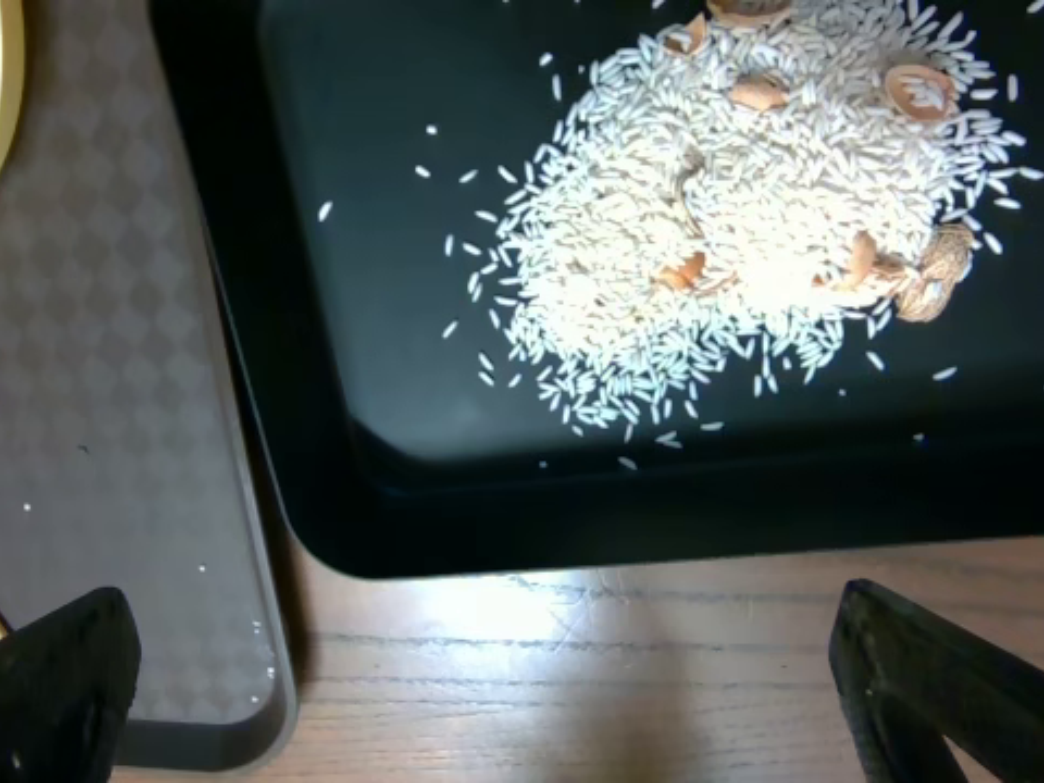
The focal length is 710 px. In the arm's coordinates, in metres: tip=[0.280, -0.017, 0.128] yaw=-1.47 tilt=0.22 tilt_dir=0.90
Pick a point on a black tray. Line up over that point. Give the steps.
Black tray: at (314, 83)
Where the gripper would land: (541, 381)
Offset right in the image ~ -0.070 m
Offset up in the image ~ 0.091 m
Image right, in the arm's axes = (cos(yaw), sin(yaw)) = (cos(-1.47), sin(-1.47)) = (0.101, -0.995)
Image up, in the arm's axes = (-sin(yaw), cos(yaw)) = (0.995, 0.101)
Move = offset right * image right + offset up * image up = -0.070 * (0.101, -0.995) + 0.091 * (0.995, 0.101) = (0.083, 0.079) m
Target = tip + move = (0.280, -0.017) + (0.083, 0.079) = (0.363, 0.062) m
Distance to move = sqrt(0.083**2 + 0.079**2) = 0.115 m
Already lined up (within 0.02 m)? 0.115 >= 0.02, so no
